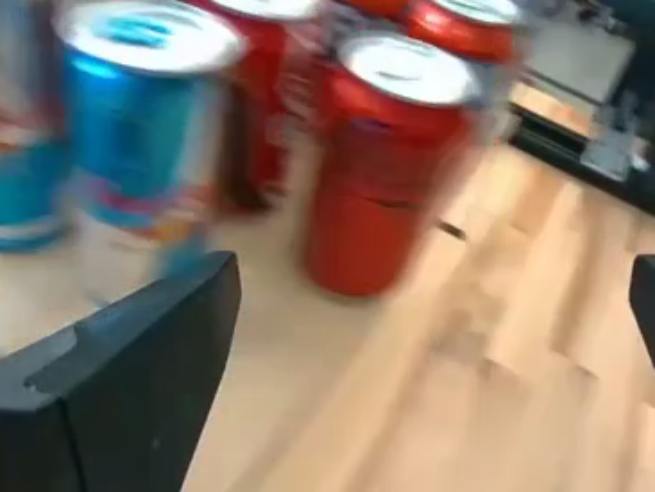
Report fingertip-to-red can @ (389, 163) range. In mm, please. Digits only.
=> 132
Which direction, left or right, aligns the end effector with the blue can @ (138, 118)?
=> left
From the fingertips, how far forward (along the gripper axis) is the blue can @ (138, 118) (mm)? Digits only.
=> 84
